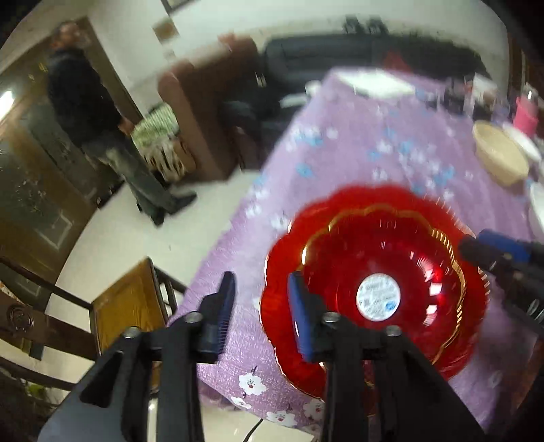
Which sits in front relative to the camera, the wider red scalloped plate @ 282,343 or the wooden chair @ 126,306?
=> wider red scalloped plate
Estimate the distance between the camera and the purple flowered cloth @ 340,163. In centimetres, please. Roughly is fine. Leave out the unit.
=> 27
Let me know the depth of the surface at 209,64. In centimetres, please. Roughly is fine. Leave out the unit.
=> 100
